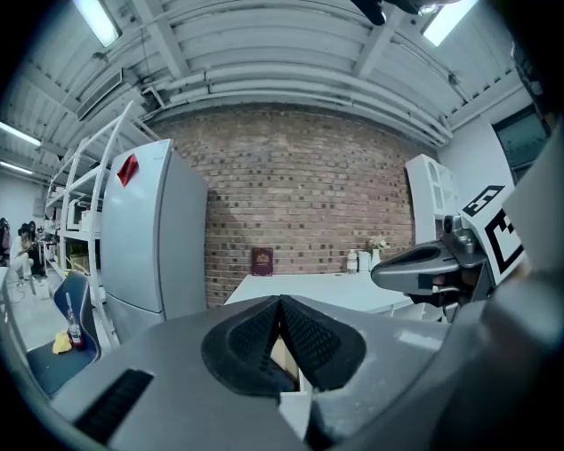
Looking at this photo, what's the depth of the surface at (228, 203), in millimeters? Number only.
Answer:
1114
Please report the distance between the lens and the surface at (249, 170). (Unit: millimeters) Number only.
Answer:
1154
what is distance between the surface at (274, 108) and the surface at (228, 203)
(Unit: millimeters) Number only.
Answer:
1190
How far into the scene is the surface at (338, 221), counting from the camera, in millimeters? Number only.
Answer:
1167
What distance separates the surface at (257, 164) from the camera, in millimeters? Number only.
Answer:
1165
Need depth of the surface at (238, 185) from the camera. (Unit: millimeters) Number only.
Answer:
1134
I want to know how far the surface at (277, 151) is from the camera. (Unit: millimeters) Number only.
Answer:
1190
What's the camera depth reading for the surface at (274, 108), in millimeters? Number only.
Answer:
1246
